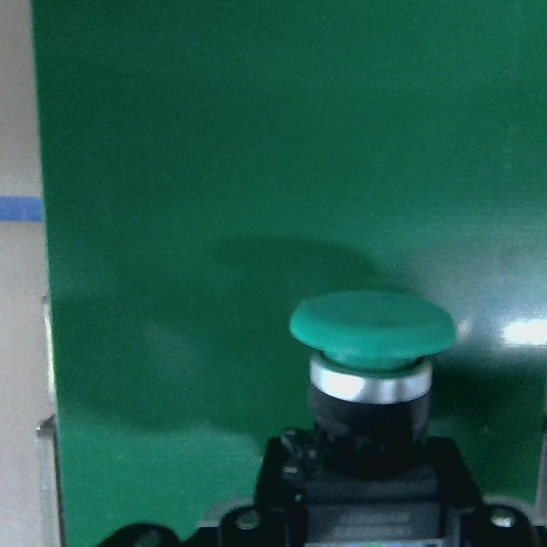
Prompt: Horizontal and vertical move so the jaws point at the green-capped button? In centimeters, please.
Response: right by 0.0 cm, up by 4.5 cm

